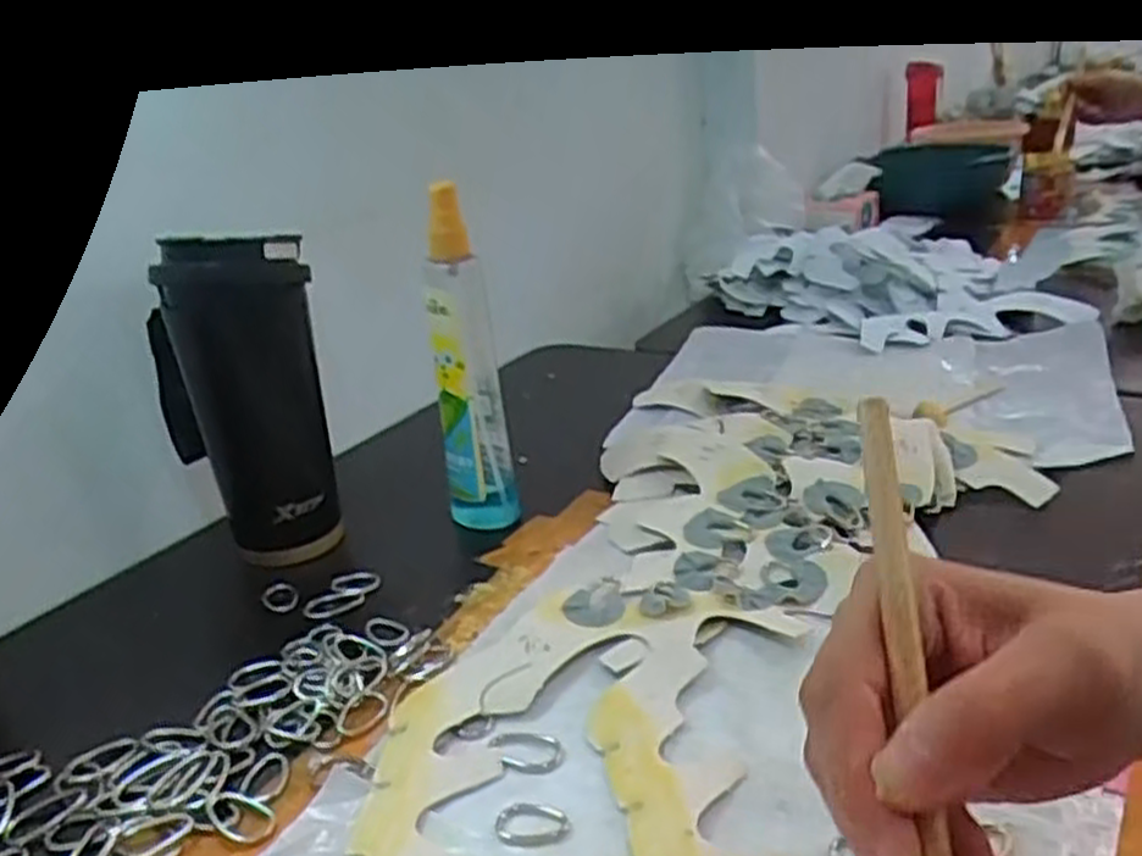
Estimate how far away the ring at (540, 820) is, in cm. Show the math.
Opposite edges: (494, 825), (571, 825)
Actual span ≈ 3.0 cm
Span in the image = 571 - 494 = 77 px
Focal length ≈ 940 px
Depth = focal length · actual span / span in the image = 940 · 3.0 / 77 = 36.6 cm
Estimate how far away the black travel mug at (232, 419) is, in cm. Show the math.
Opposite edges: (226, 236), (266, 566)
Actual span ≈ 20.6 cm
Span in the image = √((266 - 226)² + (566 - 236)²) = 332 px
Depth = focal length · actual span / span in the image = 940 · 20.6 / 332 = 58.3 cm
